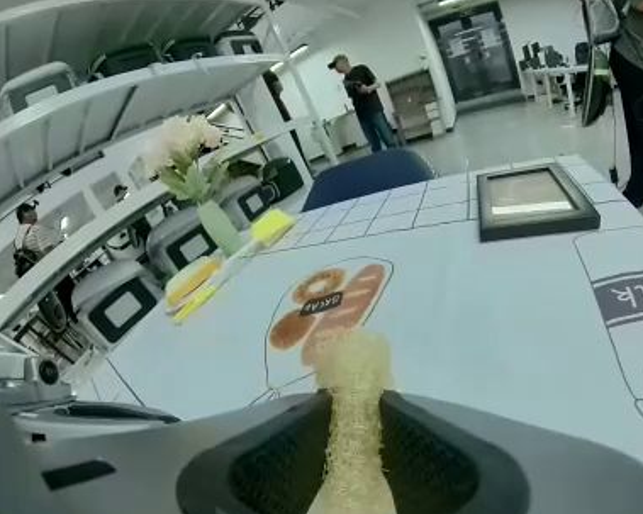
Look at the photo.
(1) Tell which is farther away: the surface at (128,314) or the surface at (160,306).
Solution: The surface at (128,314)
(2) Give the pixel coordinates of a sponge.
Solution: (353,414)
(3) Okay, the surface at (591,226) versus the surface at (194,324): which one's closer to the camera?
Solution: The surface at (591,226)
